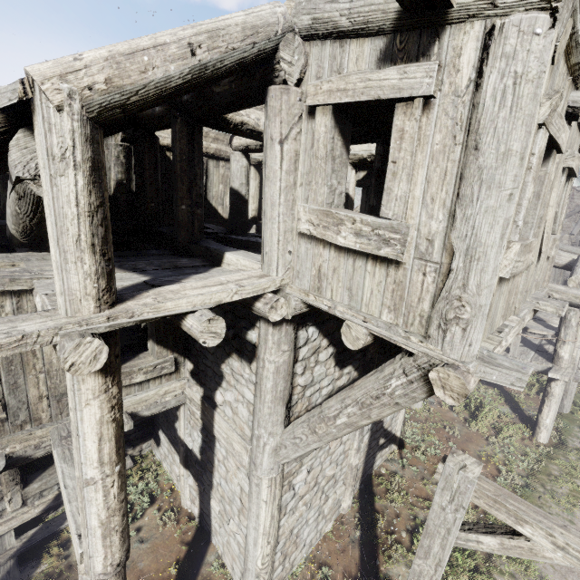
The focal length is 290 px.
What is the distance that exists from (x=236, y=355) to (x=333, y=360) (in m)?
1.73

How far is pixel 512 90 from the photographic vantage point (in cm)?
191

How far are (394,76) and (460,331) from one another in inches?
84.4

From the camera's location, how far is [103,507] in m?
2.84

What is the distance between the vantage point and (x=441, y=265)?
7.98ft

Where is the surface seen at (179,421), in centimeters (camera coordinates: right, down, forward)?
(-248, 296, 652)

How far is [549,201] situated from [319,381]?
406 centimetres

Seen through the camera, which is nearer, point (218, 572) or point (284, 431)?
point (284, 431)

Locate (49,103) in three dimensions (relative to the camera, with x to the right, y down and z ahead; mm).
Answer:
(-1568, -1214, 1890)

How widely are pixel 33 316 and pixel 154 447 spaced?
770 cm

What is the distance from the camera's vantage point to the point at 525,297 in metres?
4.15

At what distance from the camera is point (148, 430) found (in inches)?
328

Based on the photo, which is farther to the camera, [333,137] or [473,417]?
[473,417]

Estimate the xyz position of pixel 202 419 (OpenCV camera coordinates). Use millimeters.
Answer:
(-1714, 2531, 5684)

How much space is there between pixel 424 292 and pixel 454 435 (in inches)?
357

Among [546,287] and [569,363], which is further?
[569,363]

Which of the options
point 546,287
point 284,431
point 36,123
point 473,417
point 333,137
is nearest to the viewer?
point 36,123

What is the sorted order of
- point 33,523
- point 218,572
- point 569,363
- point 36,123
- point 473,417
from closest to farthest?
point 36,123 < point 218,572 < point 33,523 < point 569,363 < point 473,417

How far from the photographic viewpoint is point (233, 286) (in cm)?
321

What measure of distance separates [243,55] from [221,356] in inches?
163

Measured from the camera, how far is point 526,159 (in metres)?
2.04

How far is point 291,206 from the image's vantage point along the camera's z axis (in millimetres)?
3471

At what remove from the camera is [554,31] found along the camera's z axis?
1826 millimetres
